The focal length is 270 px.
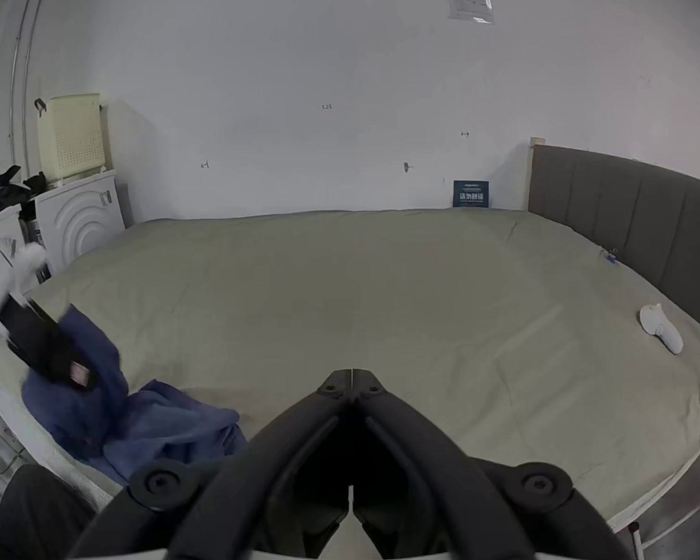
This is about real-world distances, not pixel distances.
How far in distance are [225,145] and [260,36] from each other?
0.555 meters

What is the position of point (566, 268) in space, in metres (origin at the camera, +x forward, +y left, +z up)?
(0.541, -0.537, 0.016)

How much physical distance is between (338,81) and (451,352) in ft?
3.703

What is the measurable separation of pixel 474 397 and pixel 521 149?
3.977ft

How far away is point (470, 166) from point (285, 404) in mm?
1195

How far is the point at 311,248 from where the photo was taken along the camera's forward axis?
79.5cm

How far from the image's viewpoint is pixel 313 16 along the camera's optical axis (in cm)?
80.8

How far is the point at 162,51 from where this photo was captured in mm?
867

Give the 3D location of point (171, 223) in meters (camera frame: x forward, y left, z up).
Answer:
(1.194, 0.920, 0.270)

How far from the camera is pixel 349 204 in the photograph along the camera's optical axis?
1.218 metres

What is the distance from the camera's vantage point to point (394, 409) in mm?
81

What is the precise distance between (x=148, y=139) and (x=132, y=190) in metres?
0.344

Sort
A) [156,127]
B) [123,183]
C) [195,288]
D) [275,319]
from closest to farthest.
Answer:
[275,319] < [195,288] < [156,127] < [123,183]

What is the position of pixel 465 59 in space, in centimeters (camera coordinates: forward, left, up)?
(85.4, -50.5, 94.7)

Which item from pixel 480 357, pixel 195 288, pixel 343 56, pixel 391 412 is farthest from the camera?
pixel 343 56

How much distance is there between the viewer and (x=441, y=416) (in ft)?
0.997

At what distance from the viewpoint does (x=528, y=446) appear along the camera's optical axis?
24.1 cm

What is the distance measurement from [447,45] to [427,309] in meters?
1.140

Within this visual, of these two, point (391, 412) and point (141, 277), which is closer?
point (391, 412)

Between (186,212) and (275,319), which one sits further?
(186,212)

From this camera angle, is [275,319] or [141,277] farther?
[141,277]

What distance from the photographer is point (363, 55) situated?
89.7 centimetres

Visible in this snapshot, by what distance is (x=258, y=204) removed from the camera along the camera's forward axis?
1246mm
